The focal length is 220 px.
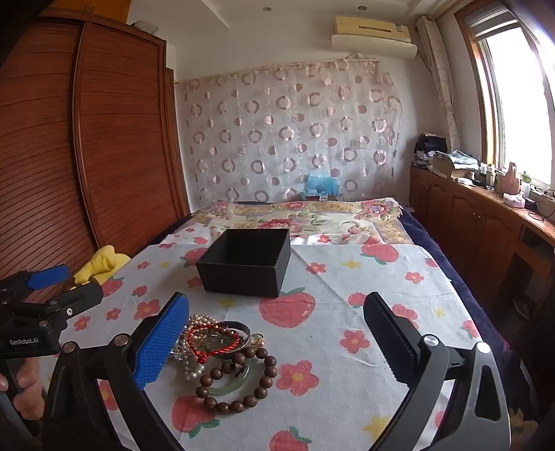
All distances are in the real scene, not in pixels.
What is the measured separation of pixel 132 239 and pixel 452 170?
7.075ft

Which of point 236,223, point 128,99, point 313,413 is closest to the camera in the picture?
point 313,413

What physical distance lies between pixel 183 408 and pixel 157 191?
1309 millimetres

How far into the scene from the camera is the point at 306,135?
1998 millimetres

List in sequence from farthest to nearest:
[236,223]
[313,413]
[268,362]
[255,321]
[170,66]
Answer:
[170,66] > [236,223] > [255,321] > [268,362] > [313,413]

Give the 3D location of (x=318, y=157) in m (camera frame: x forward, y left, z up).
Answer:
(2.077, -0.410, 0.690)

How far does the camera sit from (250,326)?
0.259 meters

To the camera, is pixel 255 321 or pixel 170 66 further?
pixel 170 66

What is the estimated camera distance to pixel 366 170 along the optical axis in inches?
78.45

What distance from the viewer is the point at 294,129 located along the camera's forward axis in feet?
6.513

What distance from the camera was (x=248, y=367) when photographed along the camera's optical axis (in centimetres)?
19.4

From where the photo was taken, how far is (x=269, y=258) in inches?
16.03

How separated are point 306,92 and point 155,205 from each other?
1690 mm

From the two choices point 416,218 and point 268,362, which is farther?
point 416,218

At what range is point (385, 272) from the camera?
13.05 inches

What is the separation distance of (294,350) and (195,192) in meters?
2.423

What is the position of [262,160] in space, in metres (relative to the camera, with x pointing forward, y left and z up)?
(2.141, 0.151, 0.667)

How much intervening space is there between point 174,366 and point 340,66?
2.386 m

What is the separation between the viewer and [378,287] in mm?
299

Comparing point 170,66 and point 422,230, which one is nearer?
point 422,230

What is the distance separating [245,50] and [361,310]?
2.499 meters

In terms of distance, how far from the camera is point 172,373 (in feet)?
0.611

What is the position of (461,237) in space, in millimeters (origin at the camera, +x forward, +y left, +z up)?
(1108, -1294, -66)
